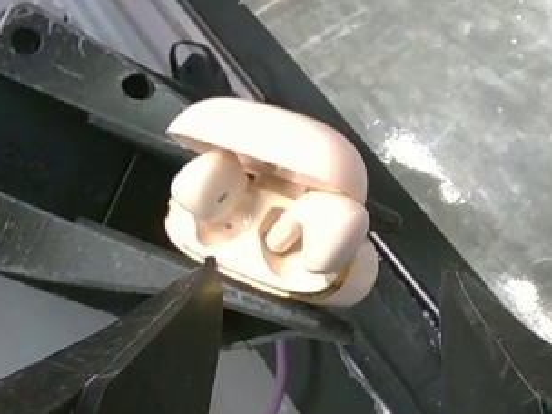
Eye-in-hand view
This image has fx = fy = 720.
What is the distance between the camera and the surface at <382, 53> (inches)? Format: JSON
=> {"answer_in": 19.4}
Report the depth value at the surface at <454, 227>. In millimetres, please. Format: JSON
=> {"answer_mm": 448}
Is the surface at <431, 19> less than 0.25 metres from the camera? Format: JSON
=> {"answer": false}
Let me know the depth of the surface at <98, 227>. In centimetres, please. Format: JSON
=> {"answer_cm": 19.7}
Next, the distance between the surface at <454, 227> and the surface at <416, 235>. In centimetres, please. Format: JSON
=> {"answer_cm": 2.8}
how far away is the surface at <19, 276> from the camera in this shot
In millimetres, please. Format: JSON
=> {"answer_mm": 203}
